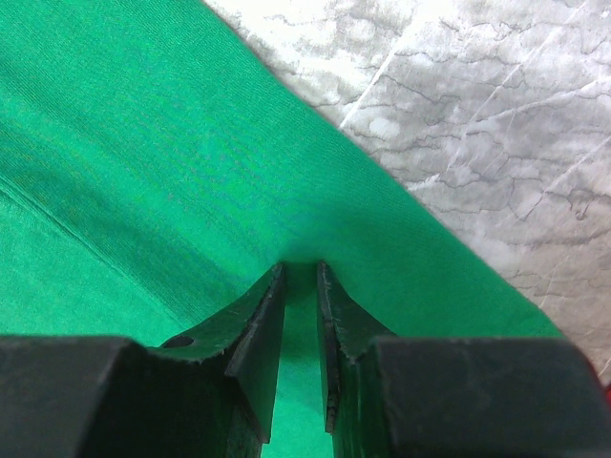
### How far is the green cloth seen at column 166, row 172 displaced sideways from the gripper fingers, in centimeters? Digits only. Positive means right.
-4.8

### how far away is the green cloth from the camera in this shot
I need it in centimeters. Digits only.
13.5

